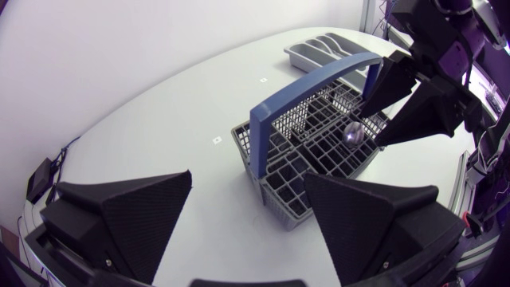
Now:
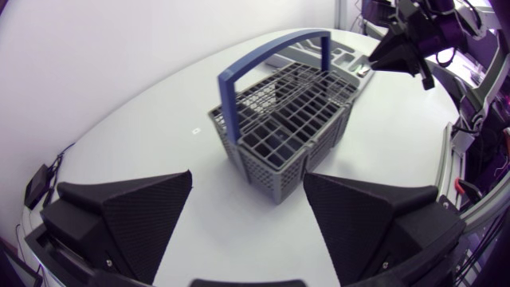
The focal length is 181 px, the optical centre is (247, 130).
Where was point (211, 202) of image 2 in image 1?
[224, 219]
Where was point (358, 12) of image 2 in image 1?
[382, 15]
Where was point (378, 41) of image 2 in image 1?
[402, 52]
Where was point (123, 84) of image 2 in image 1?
[133, 74]
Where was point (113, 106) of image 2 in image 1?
[122, 96]
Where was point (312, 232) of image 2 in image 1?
[322, 259]
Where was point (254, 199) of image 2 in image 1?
[269, 221]
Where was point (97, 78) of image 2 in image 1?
[106, 67]
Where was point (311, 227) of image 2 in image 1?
[321, 254]
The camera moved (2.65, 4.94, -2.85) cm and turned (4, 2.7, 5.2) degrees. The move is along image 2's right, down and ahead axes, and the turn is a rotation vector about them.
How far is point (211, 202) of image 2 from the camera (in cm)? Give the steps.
In image 1: (224, 219)
Lens distortion: too large to triangulate
Depth by eye ≈ 29.6 cm
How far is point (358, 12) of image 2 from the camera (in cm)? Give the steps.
In image 1: (382, 15)
Lens distortion: too large to triangulate
Depth by eye ≈ 109.8 cm
